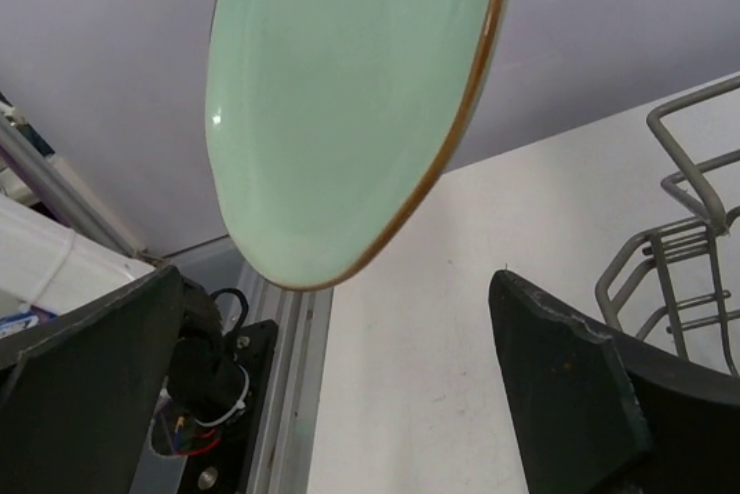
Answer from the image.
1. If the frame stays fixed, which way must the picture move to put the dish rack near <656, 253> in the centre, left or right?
left
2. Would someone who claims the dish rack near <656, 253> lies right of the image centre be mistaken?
no
